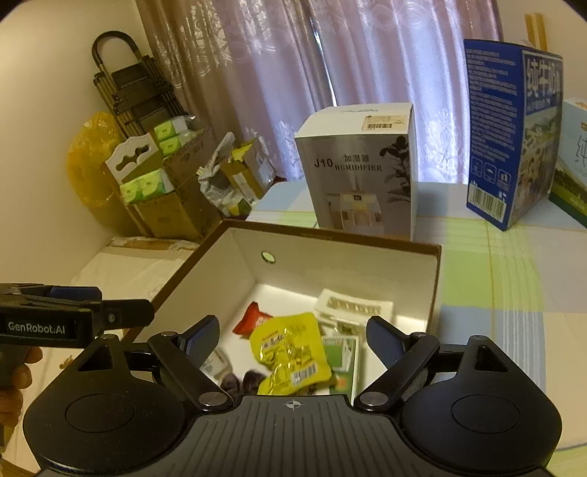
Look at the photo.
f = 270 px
What distance is pixel (454, 150) from the camera at?
[1] 109 cm
[2] 155 cm
=> 1
From the camera, how far is pixel (424, 253)?
[1] 22 cm
[2] 12 cm
=> 1
I need to know: is pixel (253, 106) over 300 cm from the camera?
[1] No
[2] Yes
=> 1
Estimate the distance from the camera to pixel (350, 348).
[1] 14 cm
[2] 25 cm
=> 2
Which sits further from the lens, pixel (107, 133) or pixel (139, 94)?
[1] pixel (107, 133)
[2] pixel (139, 94)
=> 2
Is it more than 67 cm from the camera to pixel (249, 61)?
[1] Yes
[2] No
=> 1
What distance separates pixel (249, 61) from pixel (253, 106)?
[1] 14 cm
[2] 26 cm
=> 2
Give the 3D distance separating pixel (424, 253) and pixel (139, 94).
[1] 174 cm
[2] 98 cm
=> 1
